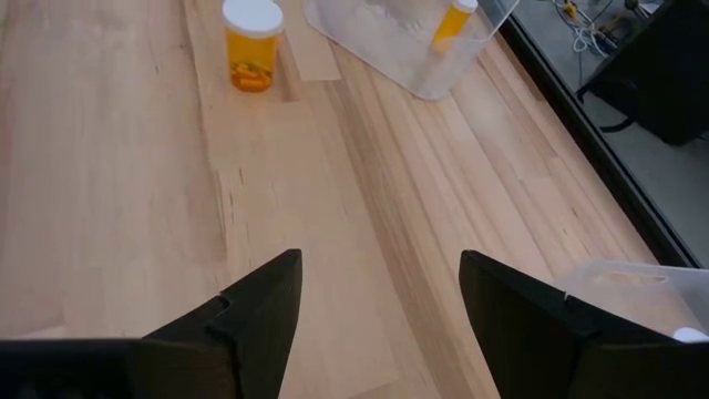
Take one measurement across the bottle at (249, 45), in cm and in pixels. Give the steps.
Physical size ≈ 4.0 cm
Edge pixels: (227, 45), (277, 45)
Apparent size = 277 - 227 = 50 px
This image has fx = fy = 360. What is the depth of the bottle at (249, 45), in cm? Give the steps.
Depth = focal length * physical size / apparent size = 360 * 4.0 / 50 = 28.8 cm
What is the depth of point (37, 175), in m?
0.238
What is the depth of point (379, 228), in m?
0.284
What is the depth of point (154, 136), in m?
0.275
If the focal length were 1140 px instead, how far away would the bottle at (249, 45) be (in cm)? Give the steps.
Depth = focal length * physical size / apparent size = 1140 * 4.0 / 50 = 91.2 cm
